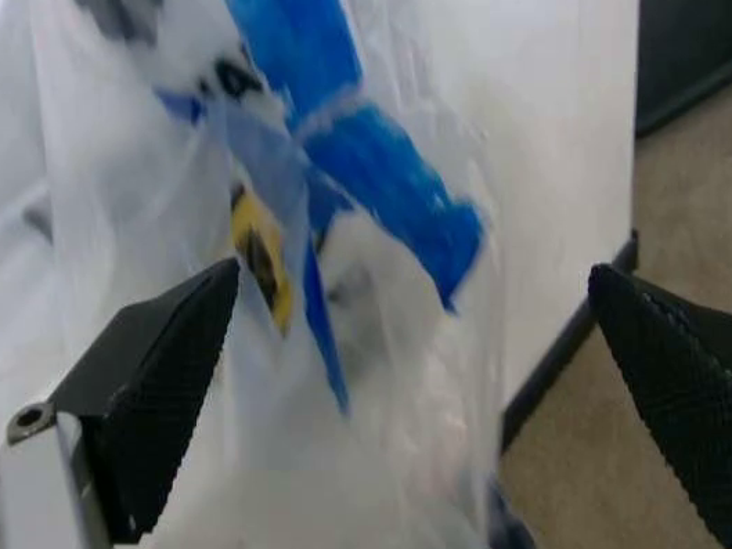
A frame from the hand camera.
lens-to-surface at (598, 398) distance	24.1 inches.
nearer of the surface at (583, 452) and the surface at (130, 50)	The surface at (130, 50).
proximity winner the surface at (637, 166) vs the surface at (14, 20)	The surface at (14, 20).
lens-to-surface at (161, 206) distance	9.8 inches.
